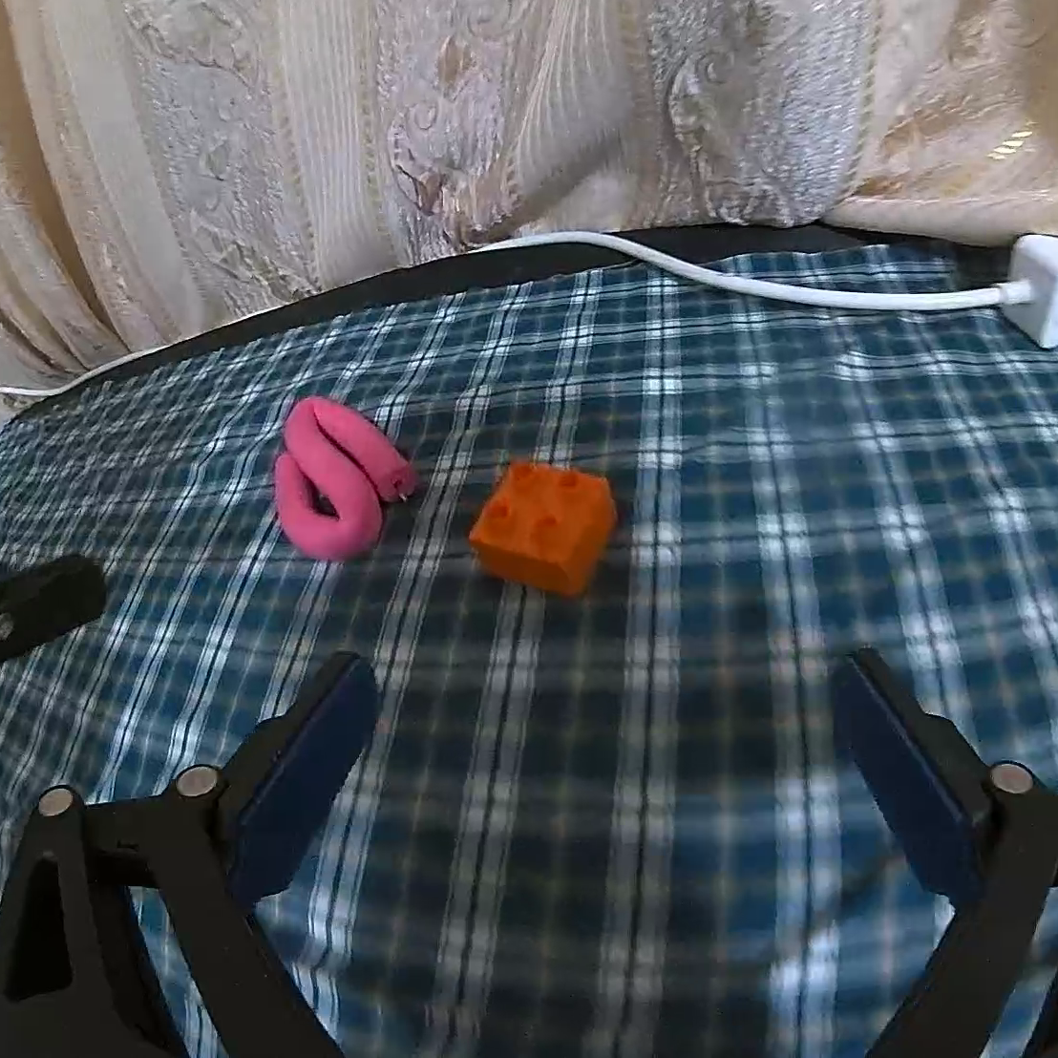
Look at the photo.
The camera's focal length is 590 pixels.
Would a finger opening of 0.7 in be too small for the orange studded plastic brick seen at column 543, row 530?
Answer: Yes.
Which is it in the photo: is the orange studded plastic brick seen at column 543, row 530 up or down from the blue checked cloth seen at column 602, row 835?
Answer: Up.
